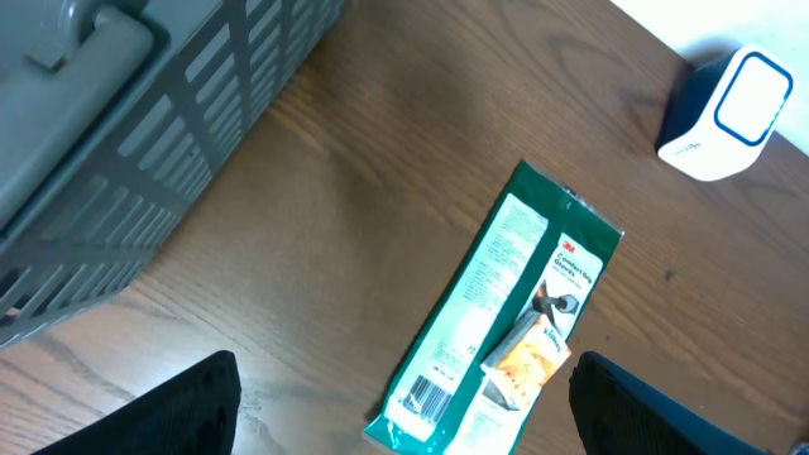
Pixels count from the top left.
**Question:** Which is safer from a crop that removes the top part of the photo, the barcode or the package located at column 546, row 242?
**Answer:** the barcode

**Question:** Turn the image a quarter turn anticlockwise: which of the barcode or the package is then nearer the left-hand edge?
**Answer:** the package

**Question:** Swinging the camera left or right would put the package farther from the centre of view. Which is it?
**Answer:** left

